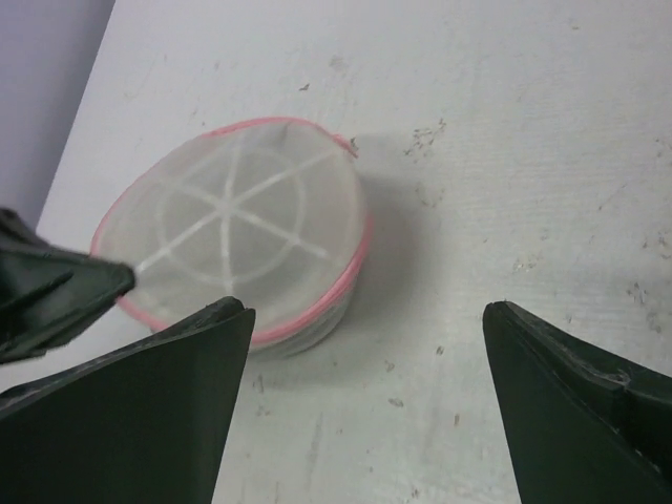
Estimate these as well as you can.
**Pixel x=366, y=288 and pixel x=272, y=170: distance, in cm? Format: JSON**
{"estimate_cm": 11.3}

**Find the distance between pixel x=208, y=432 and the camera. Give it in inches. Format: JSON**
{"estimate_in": 4.6}

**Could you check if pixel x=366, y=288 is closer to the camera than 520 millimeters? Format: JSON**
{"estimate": true}

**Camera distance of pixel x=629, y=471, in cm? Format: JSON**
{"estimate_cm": 6.4}

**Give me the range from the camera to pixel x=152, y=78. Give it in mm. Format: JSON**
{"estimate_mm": 615}

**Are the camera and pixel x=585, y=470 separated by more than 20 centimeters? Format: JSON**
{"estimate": false}

